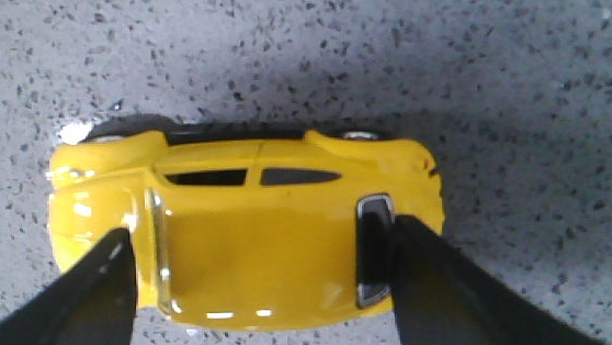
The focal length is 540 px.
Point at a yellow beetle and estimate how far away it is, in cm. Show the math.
Location: (247, 226)
Opposite edges: (245, 140), (246, 330)
Size in the image = sqrt((246 - 245)**2 + (330 - 140)**2) = 190 px
Physical size ~ 4.5 cm
Distance from the camera = focal length * physical size / size in the image = 540 * 4.5 / 190 = 12.8 cm
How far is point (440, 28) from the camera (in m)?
0.144
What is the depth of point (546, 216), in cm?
15.0
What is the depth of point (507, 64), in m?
0.144
